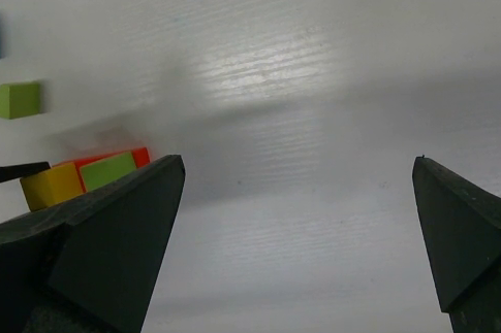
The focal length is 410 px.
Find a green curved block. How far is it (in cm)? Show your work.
Location: (14, 101)
Edge pixels: (3, 117), (7, 83)
Size in the image = √((7 - 3)² + (117 - 83)²) = 34 px
True size ≈ 2.5 cm
Depth = focal length · true size / size in the image = 410 · 2.5 / 34 = 30.1 cm
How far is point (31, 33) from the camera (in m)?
0.302
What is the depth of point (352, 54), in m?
0.255
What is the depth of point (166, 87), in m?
0.285
